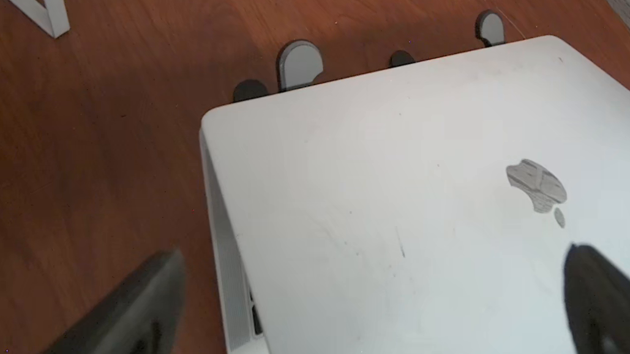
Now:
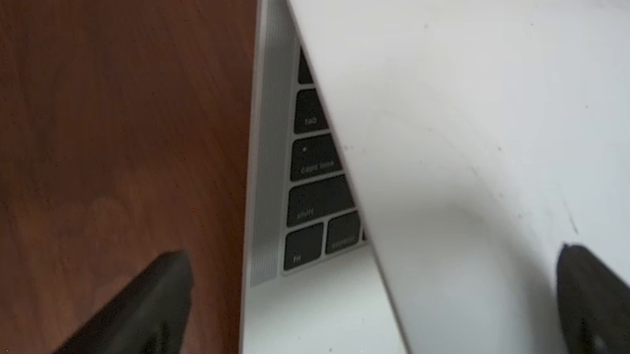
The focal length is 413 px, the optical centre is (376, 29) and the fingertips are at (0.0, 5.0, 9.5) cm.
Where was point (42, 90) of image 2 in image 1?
[82, 233]
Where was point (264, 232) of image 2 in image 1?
[236, 307]
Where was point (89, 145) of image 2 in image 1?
[118, 267]
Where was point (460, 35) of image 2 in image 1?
[334, 145]
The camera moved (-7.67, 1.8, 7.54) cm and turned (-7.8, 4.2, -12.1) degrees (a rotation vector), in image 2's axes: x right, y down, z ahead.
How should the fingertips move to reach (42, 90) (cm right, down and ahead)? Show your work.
In image 1: (82, 233)
Lens distortion: small
With the camera's turn undone = (82, 233) rotated by (7.8, -4.2, 12.1) degrees = (18, 109)
Shift in x = 18 - 42 = -24 px
Pixels from centre = 18 - 376 = -358 px
Depth = (focal length · move right - pixels from centre · move ahead) / shift = (413 · (-7.67) - (-358) · 7.54) / (-24) = (-3167.71 - (-2699.32)) / (-24) = -468.39 / (-24) = 19.5 cm
Right of the camera ≈ -15.8 cm
Down from the camera ≈ 2.7 cm
From the fingertips = (right, down, depth) - fingertips = (-15.8, 2.7, 19.5) - (0.0, 5.0, 9.5) = (-15.8, -2.3, 10.0) cm
Between the fingers? no
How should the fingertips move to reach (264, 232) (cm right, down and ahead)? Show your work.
In image 1: (236, 307)
Lens distortion: small
With the camera's turn undone = (236, 307) rotated by (7.8, -4.2, 12.1) degrees = (165, 203)
Shift in x = 165 - 264 = -99 px
Pixels from centre = 165 - 376 = -211 px
Depth = (focal length · move right - pixels from centre · move ahead) / shift = (413 · (-7.67) - (-211) · 7.54) / (-99) = (-3167.71 - (-1590.94)) / (-99) = -1576.77 / (-99) = 15.9 cm
Right of the camera ≈ -4.3 cm
Down from the camera ≈ 7.4 cm
From the fingertips = (right, down, depth) - fingertips = (-4.3, 7.4, 15.9) - (0.0, 5.0, 9.5) = (-4.3, 2.4, 6.4) cm
Between the fingers? no
